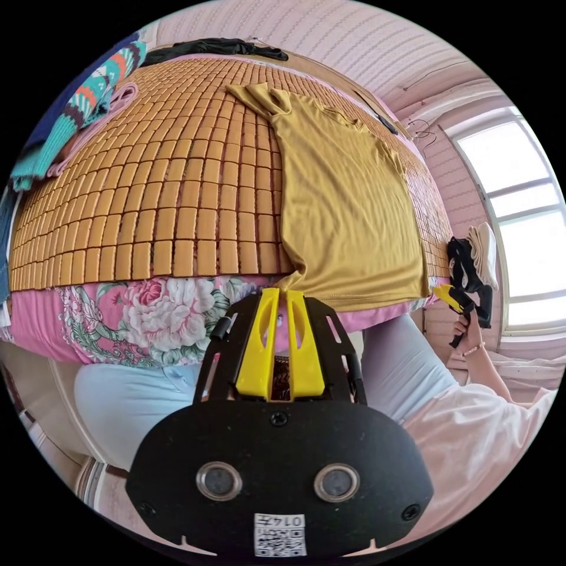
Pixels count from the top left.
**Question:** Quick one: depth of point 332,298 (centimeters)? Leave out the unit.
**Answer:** 24

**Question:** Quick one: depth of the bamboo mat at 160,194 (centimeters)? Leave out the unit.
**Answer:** 15

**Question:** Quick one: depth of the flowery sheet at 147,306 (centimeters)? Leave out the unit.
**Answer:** 14

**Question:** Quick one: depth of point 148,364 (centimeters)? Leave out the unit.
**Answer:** 15

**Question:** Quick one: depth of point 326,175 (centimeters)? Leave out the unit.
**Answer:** 26

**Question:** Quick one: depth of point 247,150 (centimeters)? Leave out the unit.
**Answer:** 20

